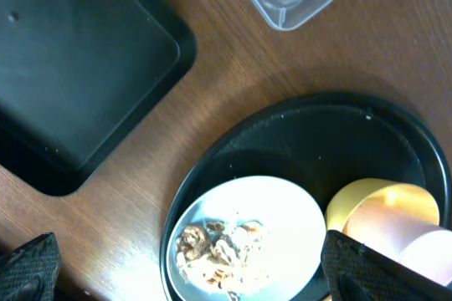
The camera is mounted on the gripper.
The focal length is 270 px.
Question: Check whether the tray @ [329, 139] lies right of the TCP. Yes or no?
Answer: Yes.

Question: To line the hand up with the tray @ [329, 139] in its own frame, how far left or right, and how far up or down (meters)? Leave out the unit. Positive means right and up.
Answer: [0.153, -0.049]

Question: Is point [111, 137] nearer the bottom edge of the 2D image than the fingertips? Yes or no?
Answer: No.

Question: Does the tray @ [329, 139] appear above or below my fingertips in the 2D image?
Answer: Above.

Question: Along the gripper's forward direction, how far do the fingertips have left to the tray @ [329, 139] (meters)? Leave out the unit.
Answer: 0.208

